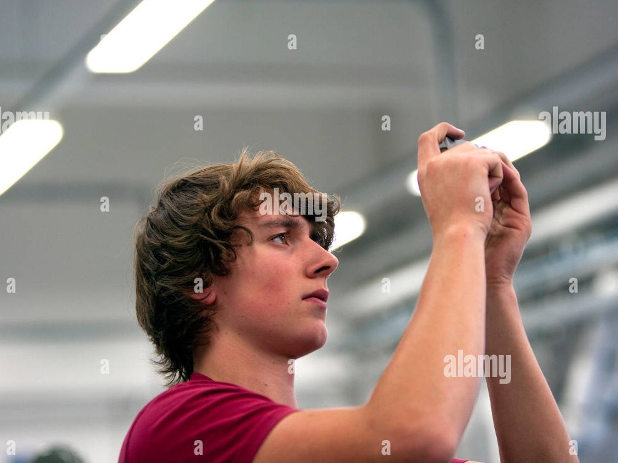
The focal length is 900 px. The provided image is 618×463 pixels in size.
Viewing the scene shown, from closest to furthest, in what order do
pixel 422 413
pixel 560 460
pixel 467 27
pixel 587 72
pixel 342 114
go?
1. pixel 422 413
2. pixel 560 460
3. pixel 587 72
4. pixel 467 27
5. pixel 342 114

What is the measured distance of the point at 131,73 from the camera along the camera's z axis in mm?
7046

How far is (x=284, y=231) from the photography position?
5.09 ft

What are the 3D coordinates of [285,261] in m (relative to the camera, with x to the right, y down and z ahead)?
(-0.04, 0.05, 1.51)

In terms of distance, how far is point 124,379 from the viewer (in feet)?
30.8

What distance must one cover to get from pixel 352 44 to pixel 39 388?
189 inches

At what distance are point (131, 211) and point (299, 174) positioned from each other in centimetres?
684

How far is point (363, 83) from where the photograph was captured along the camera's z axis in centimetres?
751

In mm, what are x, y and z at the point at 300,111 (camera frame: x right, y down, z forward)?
(-73, -1075, 8026)

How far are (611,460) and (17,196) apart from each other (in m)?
5.38

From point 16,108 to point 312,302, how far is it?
3.93 meters

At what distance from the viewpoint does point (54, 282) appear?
28.1 feet

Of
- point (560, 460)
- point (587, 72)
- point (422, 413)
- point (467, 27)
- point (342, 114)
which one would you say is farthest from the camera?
point (342, 114)

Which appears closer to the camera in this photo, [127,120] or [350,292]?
[127,120]

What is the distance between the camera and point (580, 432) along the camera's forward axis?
23.3 ft

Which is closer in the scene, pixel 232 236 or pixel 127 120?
pixel 232 236

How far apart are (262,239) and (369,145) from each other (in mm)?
6714

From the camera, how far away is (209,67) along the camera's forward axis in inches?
285

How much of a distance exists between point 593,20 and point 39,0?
3905 millimetres

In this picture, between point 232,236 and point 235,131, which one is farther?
point 235,131

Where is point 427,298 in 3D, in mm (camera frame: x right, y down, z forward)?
(158, 90, 1201)

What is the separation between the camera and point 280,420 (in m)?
1.22

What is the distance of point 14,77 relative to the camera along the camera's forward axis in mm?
6668
